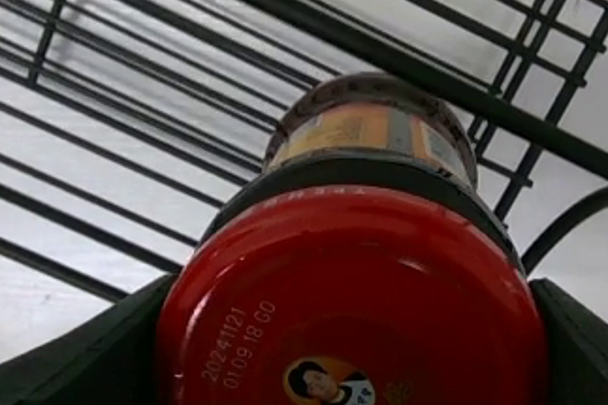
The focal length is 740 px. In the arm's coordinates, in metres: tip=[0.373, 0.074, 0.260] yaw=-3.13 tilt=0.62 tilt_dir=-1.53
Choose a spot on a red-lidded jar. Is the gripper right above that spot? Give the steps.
Red-lidded jar: at (352, 364)
Where the gripper would land: (354, 293)
Error right in the picture ≈ 0.002 m
Error up in the picture ≈ 0.003 m
Picture right, in the arm's axes = (cos(yaw), sin(yaw)) = (cos(-3.13), sin(-3.13)) = (-1.000, -0.012)
Picture up, in the arm's axes = (-sin(yaw), cos(yaw)) = (0.012, -1.000)
Move = error right × picture right + error up × picture up = 0.002 × (-1.000, -0.012) + 0.003 × (0.012, -1.000) = (-0.002, -0.003) m
New position = tip + move = (0.373, 0.074) + (-0.002, -0.003) = (0.371, 0.071) m
Length of the move = √((-0.002)² + (-0.003)²) = 0.004 m
Lined up (within 0.02 m)? 0.004 < 0.02, so yes
